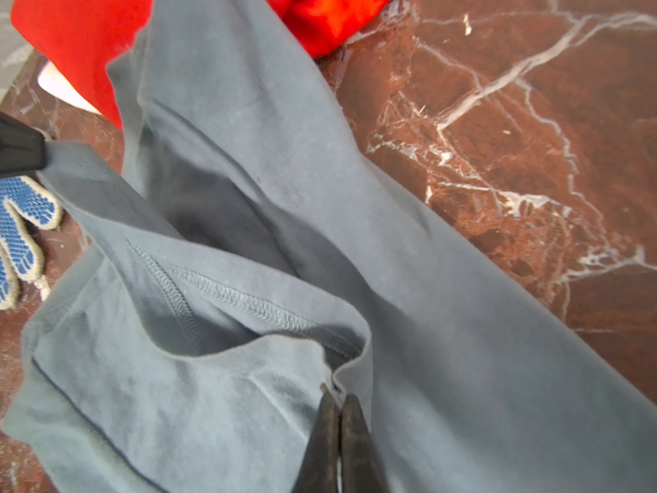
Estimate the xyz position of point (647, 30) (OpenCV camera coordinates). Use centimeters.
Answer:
(14.5, -9.2, 12.2)

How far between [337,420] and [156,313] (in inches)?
4.22

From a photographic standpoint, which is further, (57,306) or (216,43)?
(57,306)

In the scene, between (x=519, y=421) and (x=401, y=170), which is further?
(x=401, y=170)

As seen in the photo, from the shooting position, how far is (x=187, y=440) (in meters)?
0.147

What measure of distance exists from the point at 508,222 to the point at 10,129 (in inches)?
8.45

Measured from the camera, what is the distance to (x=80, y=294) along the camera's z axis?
198 millimetres

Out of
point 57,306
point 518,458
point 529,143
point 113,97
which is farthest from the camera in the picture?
point 57,306

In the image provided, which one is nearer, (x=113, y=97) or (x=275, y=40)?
(x=275, y=40)

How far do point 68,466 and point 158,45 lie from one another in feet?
0.752

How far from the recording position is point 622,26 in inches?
4.94

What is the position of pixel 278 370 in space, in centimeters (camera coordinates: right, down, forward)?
(-2.4, 5.6, 13.3)

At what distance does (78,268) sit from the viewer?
0.670 feet

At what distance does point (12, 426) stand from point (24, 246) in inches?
5.29

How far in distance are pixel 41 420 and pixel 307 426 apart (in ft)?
0.581

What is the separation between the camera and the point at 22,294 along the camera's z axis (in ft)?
0.801

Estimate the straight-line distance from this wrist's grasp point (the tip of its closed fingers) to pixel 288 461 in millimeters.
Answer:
59

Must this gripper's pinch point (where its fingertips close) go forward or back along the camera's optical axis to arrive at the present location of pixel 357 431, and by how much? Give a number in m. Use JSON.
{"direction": "back", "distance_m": 0.021}

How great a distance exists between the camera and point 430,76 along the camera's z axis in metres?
0.153

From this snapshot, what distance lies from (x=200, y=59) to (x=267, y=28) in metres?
0.036

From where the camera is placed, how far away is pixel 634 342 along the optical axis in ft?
0.349

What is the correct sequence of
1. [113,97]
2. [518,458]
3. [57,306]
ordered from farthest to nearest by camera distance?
1. [57,306]
2. [113,97]
3. [518,458]

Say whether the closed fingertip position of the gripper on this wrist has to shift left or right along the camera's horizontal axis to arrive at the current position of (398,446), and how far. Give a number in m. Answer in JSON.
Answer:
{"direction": "right", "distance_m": 0.029}

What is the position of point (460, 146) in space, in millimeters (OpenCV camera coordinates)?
(68, -49, 142)

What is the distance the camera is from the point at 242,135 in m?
0.142

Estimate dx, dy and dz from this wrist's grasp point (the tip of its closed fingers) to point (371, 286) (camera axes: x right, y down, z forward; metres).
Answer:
(0.019, -0.033, 0.038)

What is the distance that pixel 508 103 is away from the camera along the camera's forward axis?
13.7cm
